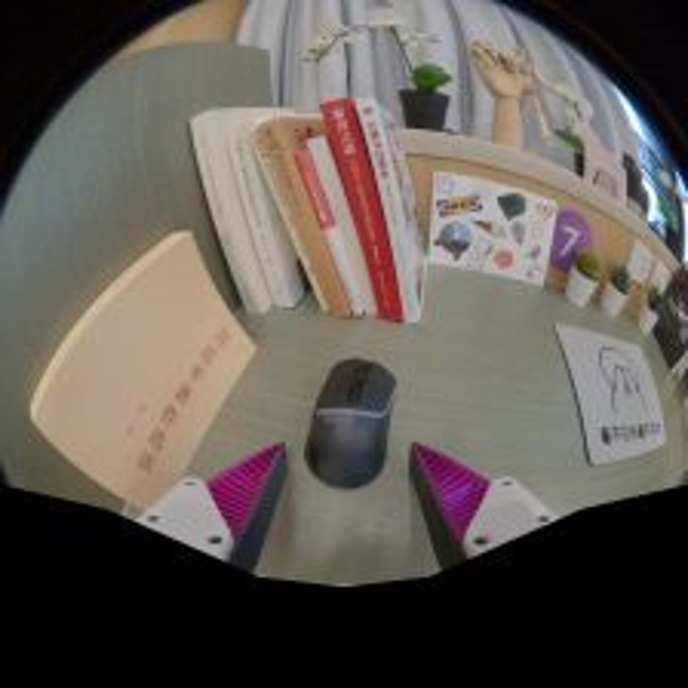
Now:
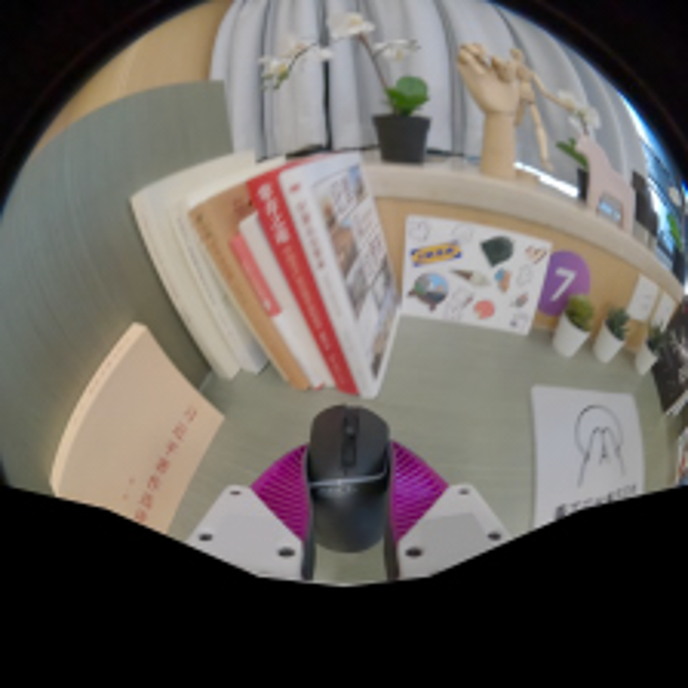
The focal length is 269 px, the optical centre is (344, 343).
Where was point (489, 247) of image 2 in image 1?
[505, 202]
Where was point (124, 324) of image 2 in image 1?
[164, 231]
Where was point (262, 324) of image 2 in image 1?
[313, 238]
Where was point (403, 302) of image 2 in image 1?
[431, 250]
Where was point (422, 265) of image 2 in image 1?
[447, 216]
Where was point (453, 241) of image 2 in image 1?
[474, 194]
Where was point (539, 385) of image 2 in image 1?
[561, 323]
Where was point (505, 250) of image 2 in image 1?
[519, 205]
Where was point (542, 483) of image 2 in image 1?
[582, 404]
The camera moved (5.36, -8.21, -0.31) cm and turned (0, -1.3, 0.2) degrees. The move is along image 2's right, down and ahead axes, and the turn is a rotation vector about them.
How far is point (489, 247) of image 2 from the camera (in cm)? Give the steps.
In image 1: (505, 202)
Lens distortion: too large to triangulate
Estimated depth ≈ 29.4 cm
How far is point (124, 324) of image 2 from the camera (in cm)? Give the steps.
In image 1: (164, 231)
Lens distortion: too large to triangulate
Estimated depth ≈ 19.4 cm
